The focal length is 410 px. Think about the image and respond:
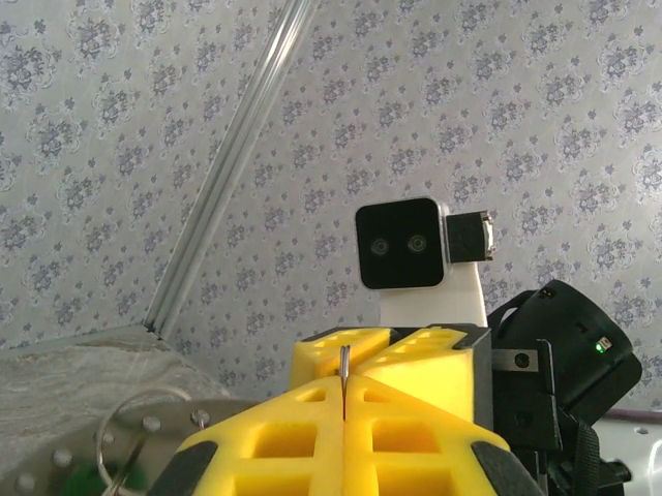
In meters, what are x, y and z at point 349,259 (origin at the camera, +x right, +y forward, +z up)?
(0.023, 0.723, -0.020)

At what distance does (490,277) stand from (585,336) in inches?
17.57

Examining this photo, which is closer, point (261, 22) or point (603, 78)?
point (603, 78)

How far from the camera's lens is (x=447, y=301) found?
190mm

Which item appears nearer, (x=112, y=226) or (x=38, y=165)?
(x=38, y=165)

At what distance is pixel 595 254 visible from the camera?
1.986 feet

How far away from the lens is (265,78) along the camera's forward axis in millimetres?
762

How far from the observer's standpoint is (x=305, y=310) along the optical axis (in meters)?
0.745

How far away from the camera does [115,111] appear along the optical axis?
1.817 feet

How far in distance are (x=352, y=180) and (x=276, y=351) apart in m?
0.347

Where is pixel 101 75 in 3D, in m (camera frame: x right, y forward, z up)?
(-0.300, 0.515, 0.222)

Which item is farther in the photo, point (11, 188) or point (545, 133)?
point (545, 133)

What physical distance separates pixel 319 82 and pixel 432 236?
2.117ft

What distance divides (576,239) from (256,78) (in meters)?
0.619

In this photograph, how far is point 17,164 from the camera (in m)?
0.474

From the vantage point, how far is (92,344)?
0.644m

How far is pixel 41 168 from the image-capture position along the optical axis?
0.501 meters

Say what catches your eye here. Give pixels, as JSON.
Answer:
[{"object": "grey perforated metal plate", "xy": [52, 460]}, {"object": "keyring", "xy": [342, 364]}]
